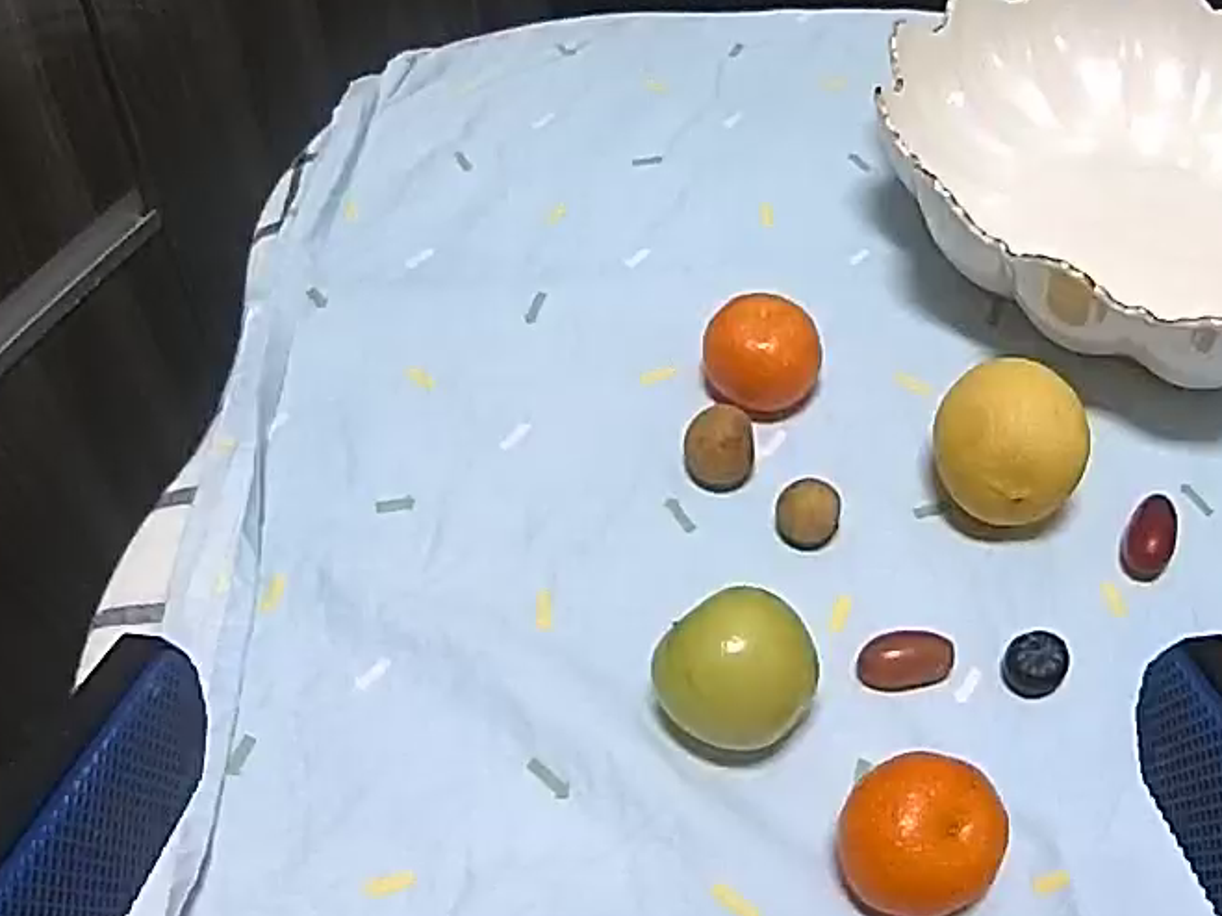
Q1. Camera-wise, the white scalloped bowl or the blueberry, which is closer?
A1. the blueberry

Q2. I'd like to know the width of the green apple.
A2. 1.8 inches

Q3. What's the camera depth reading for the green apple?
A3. 12.0 inches

